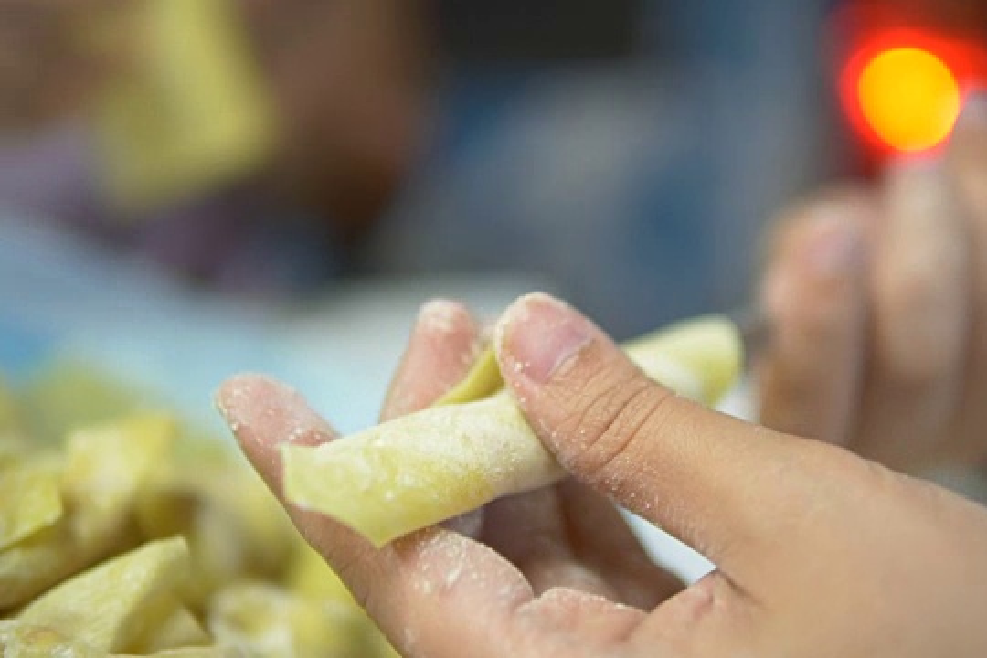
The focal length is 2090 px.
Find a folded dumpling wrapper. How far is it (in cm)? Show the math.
Location: (479, 441)
Opposite edges: (300, 507), (739, 346)
Apparent span = sqrt((739 - 300)^2 + (507 - 346)^2) = 468 px
Physical span: about 8.5 cm
Distance = focal length * physical span / apparent span = 2090 * 8.5 / 468 = 38.0 cm
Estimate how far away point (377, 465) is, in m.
0.37
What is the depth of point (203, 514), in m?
0.45
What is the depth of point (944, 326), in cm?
55.5
